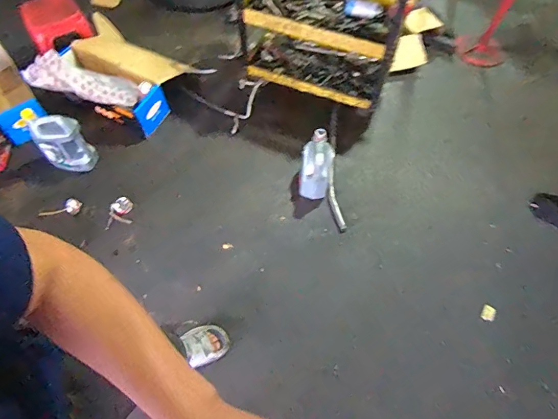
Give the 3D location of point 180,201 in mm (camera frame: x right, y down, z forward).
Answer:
(-454, -39, 1761)

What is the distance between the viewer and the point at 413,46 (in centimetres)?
223.6

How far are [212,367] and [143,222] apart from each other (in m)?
0.682

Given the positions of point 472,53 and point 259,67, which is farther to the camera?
point 472,53

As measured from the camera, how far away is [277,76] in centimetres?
201.0

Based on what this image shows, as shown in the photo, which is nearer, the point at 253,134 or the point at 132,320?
the point at 132,320

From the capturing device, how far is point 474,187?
1.879 m

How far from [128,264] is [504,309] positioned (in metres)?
1.841

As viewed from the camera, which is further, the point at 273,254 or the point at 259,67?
the point at 259,67

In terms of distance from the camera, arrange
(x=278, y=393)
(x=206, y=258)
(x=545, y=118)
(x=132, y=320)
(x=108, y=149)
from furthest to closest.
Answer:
(x=545, y=118)
(x=108, y=149)
(x=206, y=258)
(x=278, y=393)
(x=132, y=320)

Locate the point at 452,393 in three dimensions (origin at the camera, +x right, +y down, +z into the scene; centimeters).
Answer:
(87.1, 92.3, 192.2)

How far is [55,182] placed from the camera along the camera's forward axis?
1817 millimetres

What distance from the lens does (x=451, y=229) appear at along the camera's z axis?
1854 mm

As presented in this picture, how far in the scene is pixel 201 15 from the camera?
236.0 centimetres

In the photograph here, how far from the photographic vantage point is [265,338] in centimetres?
149.3

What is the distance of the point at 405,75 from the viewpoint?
2202 millimetres

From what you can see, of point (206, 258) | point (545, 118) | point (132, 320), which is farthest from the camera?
point (545, 118)

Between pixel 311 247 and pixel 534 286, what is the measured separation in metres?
1.162

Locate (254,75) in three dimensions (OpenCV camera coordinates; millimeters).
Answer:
(-129, -697, 2000)

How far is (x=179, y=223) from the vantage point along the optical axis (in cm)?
170.9

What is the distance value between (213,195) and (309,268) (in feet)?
1.814

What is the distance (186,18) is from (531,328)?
2.547m

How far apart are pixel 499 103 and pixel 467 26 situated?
0.525 meters
